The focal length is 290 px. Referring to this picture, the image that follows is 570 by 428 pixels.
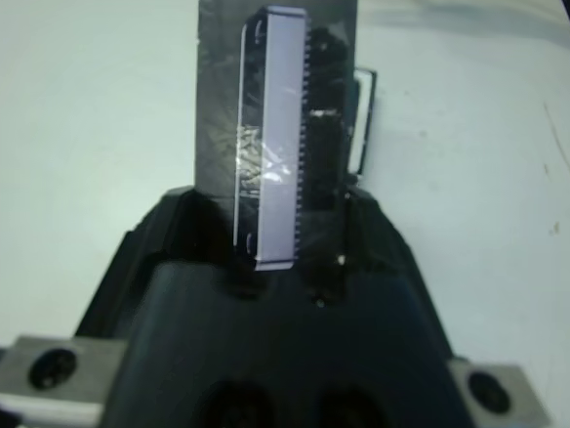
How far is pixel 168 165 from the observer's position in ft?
0.698

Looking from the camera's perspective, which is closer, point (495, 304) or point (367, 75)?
point (495, 304)

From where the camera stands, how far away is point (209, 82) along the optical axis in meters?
0.094

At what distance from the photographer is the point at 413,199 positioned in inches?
8.55

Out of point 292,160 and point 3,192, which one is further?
point 3,192

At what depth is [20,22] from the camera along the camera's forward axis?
0.914 ft

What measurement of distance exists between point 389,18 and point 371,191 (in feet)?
0.757

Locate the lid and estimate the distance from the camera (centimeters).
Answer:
(277, 127), 9.3 centimeters

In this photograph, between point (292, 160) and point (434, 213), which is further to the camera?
point (434, 213)

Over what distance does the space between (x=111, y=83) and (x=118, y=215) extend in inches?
5.32

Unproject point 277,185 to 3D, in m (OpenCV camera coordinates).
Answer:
(-0.002, -0.009, 0.094)

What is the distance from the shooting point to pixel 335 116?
0.095 m

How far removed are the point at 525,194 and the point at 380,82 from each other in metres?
0.150

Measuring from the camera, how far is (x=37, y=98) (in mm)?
235

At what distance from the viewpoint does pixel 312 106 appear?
9.4 cm

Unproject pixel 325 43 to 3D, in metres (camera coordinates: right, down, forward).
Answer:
(0.013, -0.054, 0.093)

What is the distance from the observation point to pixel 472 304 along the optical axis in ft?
0.597

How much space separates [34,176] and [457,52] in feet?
1.295
